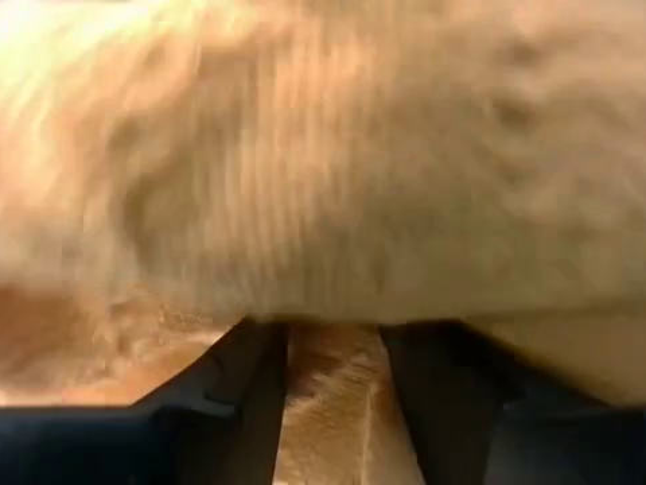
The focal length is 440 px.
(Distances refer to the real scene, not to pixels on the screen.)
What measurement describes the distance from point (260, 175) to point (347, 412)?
53mm

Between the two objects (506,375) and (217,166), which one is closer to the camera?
(506,375)

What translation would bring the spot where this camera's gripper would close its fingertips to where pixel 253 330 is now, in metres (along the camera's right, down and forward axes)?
(-0.017, -0.002, -0.029)

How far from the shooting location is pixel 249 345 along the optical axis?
0.074 metres

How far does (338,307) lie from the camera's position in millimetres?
85

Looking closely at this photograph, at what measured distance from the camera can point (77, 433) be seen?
3.2cm

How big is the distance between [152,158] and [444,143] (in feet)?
0.194

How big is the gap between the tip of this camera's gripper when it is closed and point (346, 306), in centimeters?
2.6

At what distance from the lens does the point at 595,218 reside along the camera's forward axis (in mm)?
80

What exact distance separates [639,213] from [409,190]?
40mm

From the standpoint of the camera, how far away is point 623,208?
8.0 centimetres

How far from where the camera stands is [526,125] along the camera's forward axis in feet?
0.264

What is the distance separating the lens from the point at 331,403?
0.093 meters

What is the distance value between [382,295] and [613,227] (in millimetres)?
42

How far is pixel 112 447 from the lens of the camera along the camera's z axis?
0.033 meters

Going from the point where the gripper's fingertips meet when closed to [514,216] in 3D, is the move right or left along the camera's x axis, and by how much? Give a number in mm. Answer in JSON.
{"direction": "right", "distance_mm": 31}

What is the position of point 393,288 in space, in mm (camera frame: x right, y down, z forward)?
(13, 9, 84)

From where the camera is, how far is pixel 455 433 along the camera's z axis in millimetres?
71

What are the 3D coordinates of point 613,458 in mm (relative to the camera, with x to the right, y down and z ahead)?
(27, 20, 42)

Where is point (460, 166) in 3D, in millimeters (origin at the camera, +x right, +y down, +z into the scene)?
(25, -14, 81)

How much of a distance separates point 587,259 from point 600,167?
16mm
